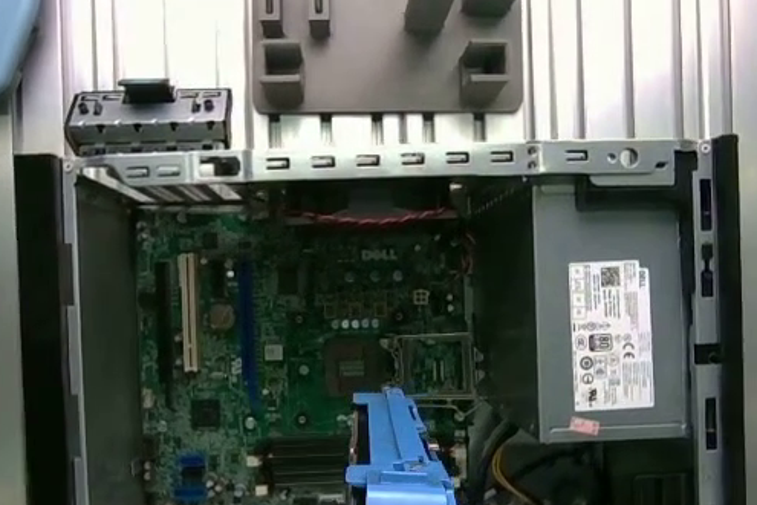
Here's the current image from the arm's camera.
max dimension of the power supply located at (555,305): 5 inches
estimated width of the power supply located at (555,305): 3 inches
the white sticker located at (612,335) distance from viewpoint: 12 inches
